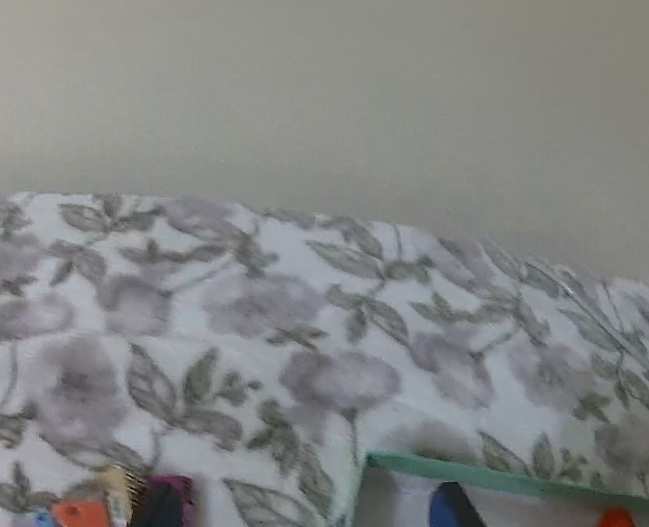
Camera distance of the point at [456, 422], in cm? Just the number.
26.8
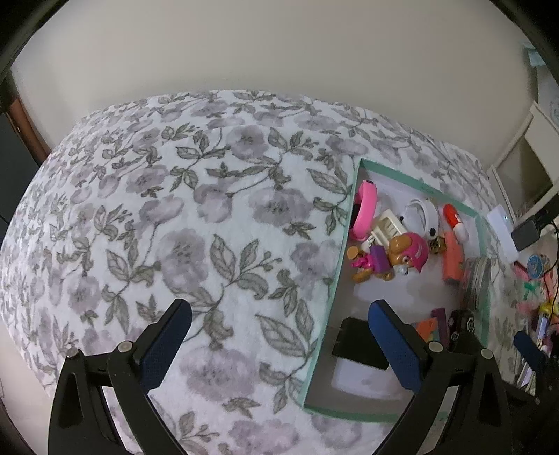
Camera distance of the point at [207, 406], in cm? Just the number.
15.5
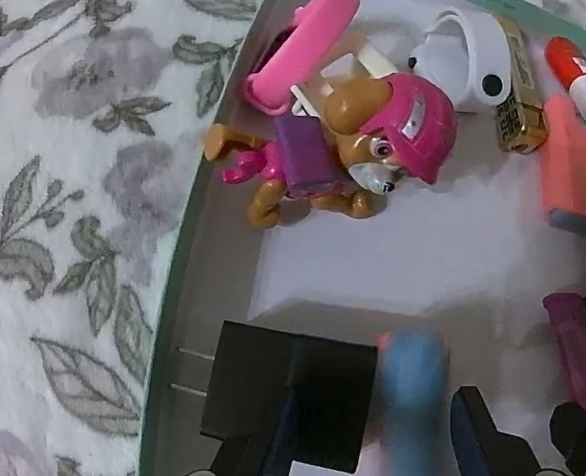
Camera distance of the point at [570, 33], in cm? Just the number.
21.1
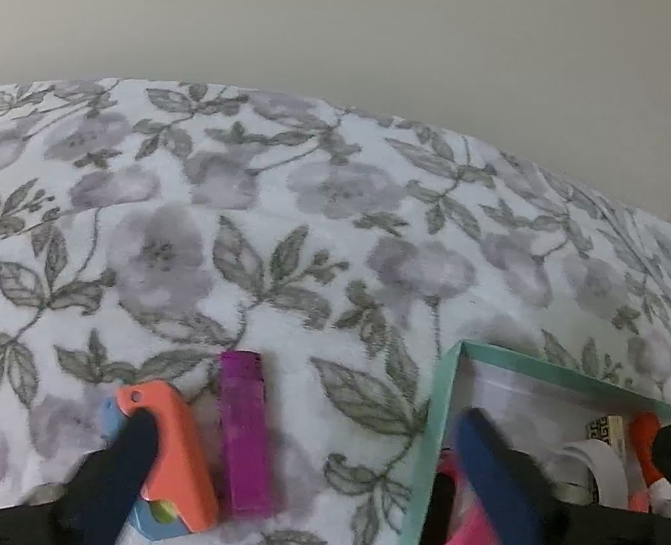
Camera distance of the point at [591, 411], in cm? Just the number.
20.8
